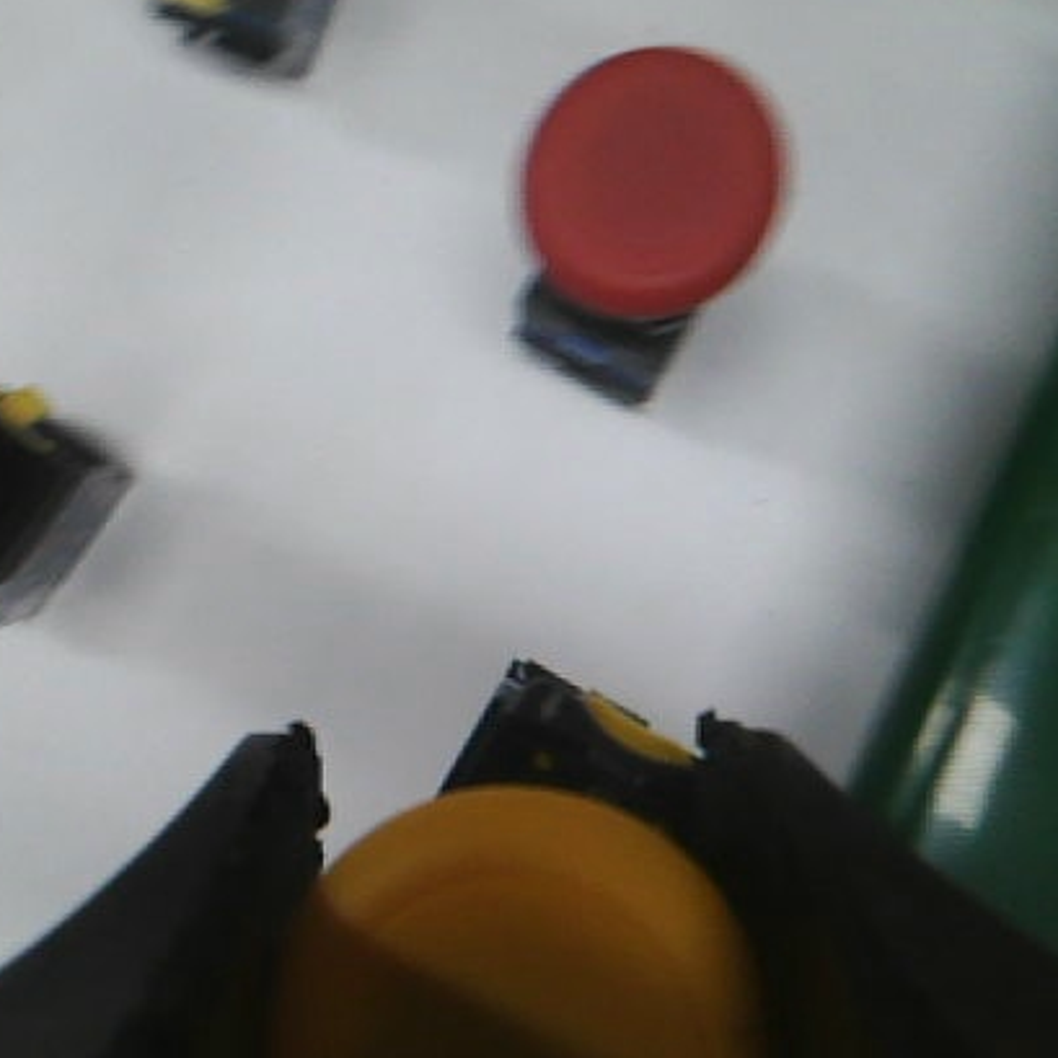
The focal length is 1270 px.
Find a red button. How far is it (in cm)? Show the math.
Position in the image: (650, 177)
Edge pixels: (653, 47), (653, 316)
Span in the image = 316 - 47 = 269 px
Real span ≈ 3.8 cm
Distance = focal length × real span / span in the image = 1270 × 3.8 / 269 = 17.9 cm
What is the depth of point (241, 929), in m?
0.10
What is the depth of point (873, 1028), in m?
0.08
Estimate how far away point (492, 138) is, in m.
0.26
